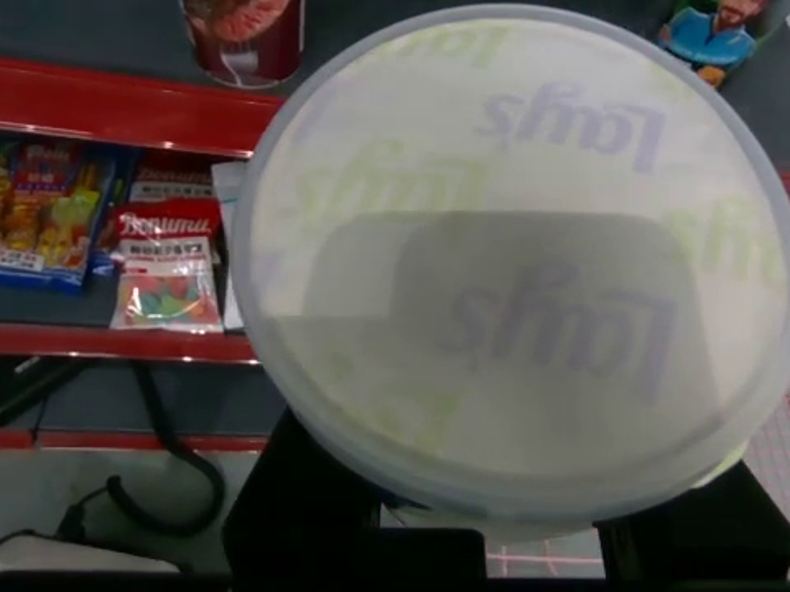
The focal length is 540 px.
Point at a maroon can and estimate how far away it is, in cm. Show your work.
Pixel: (246, 32)
Opposite edges: (193, 44), (302, 44)
Apparent span = 302 - 193 = 109 px
Real span ~ 5.7 cm
Distance from the camera = focal length * real span / apparent span = 540 * 5.7 / 109 = 28.2 cm
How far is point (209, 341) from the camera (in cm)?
67.7
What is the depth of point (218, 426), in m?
1.013
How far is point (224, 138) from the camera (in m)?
0.323
